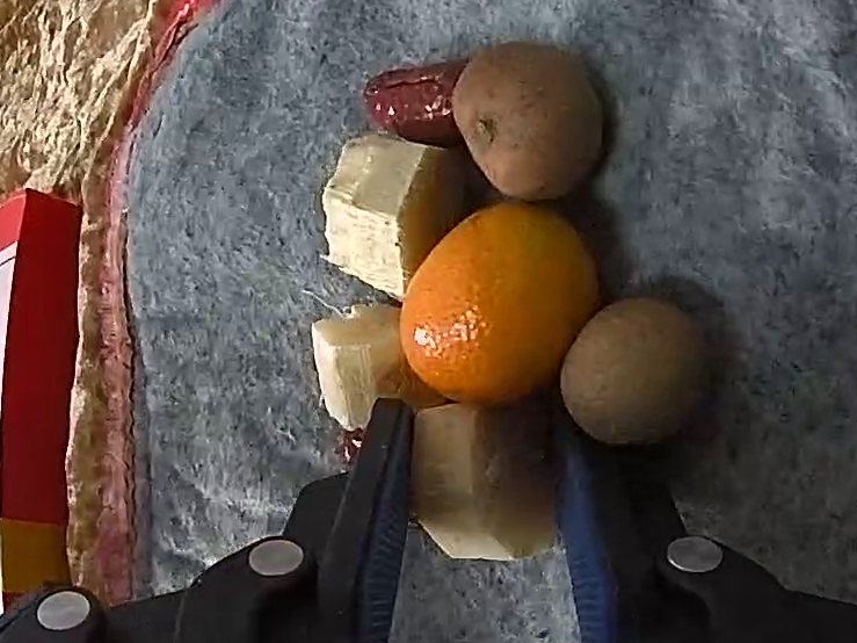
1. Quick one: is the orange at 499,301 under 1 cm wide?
nope
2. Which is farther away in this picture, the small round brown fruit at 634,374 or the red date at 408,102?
the red date
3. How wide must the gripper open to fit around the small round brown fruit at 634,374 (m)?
about 0.021 m
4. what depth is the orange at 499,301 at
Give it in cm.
about 10.3 cm
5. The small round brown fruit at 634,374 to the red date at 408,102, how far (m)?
about 0.064 m
